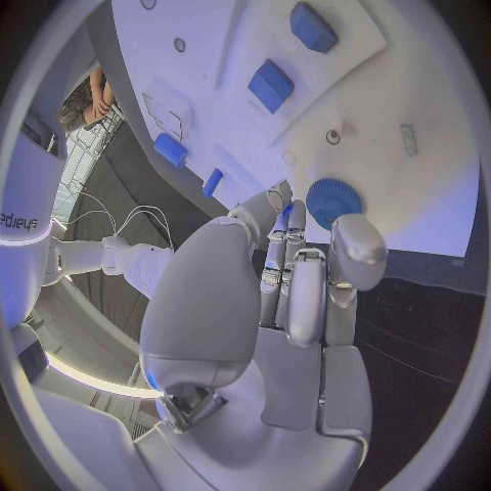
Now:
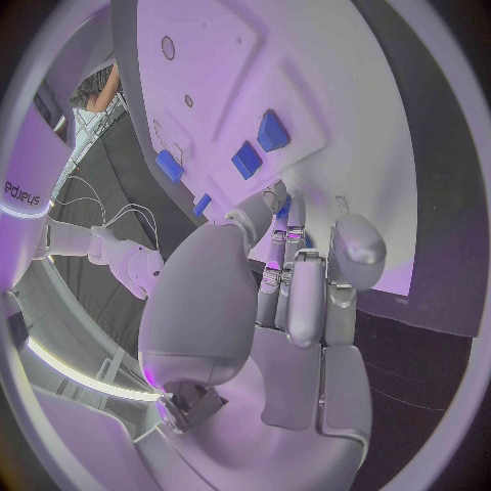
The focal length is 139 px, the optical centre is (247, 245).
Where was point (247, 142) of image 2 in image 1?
[268, 61]
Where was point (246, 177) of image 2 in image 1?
[272, 109]
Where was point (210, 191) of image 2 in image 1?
[220, 164]
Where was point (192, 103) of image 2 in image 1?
[185, 45]
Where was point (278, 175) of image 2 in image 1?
[318, 104]
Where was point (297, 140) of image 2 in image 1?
[346, 38]
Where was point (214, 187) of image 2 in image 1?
[224, 157]
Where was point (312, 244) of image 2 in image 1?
[363, 204]
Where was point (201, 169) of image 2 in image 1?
[206, 139]
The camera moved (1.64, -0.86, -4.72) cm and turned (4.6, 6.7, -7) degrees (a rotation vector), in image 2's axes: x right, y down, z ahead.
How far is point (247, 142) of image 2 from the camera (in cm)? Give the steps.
In image 1: (268, 61)
Lens distortion: too large to triangulate
Depth by eye ≈ 11.1 cm
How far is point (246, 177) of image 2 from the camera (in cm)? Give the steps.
In image 1: (272, 109)
Lens distortion: too large to triangulate
Depth by eye ≈ 12.4 cm
